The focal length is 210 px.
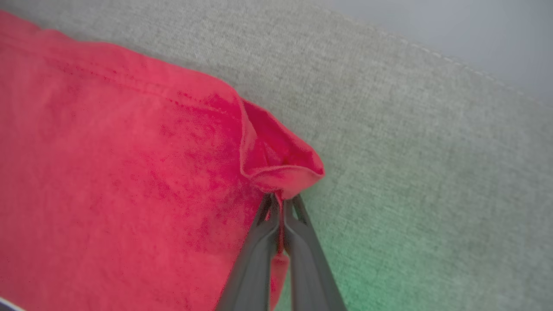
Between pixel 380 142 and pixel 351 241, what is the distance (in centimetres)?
6.2

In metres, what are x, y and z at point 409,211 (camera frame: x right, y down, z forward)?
(0.080, 0.034, 0.125)

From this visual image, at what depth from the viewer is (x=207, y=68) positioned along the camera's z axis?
5.39 inches

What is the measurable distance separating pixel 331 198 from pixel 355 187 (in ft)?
0.053

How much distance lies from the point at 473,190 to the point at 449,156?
2.5cm

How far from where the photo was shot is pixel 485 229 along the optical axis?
0.398ft

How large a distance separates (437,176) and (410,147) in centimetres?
2.3

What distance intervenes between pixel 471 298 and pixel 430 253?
0.123 feet

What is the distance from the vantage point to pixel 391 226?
12.5cm

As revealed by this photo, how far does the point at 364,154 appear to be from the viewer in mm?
130

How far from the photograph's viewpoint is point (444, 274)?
0.121 m

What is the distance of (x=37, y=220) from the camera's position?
0.102 m

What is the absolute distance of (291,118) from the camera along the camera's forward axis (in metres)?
0.133

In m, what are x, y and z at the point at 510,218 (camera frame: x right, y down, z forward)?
(0.143, 0.039, 0.120)

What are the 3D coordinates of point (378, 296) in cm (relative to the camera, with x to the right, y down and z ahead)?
(6.2, 8.4, 12.3)

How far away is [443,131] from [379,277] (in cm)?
9.6

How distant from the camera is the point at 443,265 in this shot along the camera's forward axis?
12.2 cm

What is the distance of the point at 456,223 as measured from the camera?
12.3 centimetres
